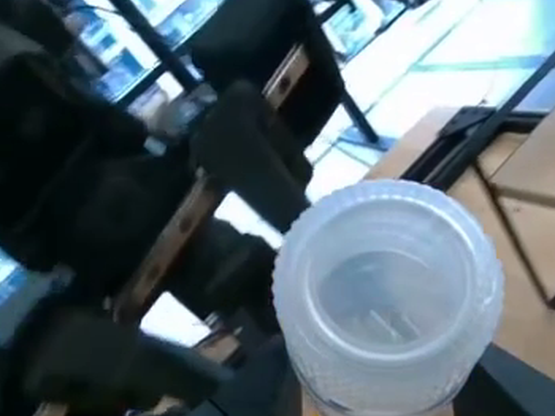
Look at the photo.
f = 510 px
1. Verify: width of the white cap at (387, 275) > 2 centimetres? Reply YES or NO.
YES
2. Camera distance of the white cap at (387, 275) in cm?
7.6
